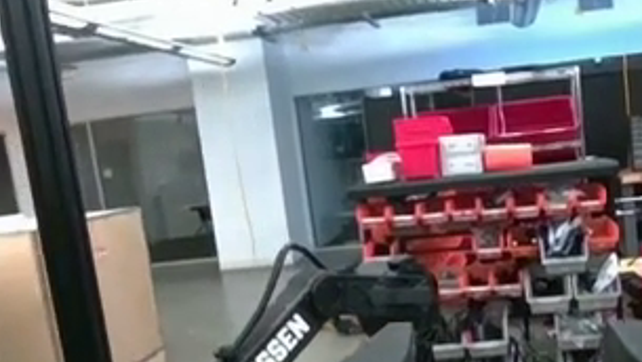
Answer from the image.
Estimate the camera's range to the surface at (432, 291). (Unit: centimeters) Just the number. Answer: 61.4
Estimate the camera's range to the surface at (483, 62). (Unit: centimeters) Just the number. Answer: 521.6
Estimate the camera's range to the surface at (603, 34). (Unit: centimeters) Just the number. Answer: 492.9
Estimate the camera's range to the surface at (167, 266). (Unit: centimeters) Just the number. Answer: 605.2
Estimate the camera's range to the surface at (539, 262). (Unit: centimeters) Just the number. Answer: 214.9
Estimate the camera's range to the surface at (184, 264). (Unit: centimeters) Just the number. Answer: 601.6
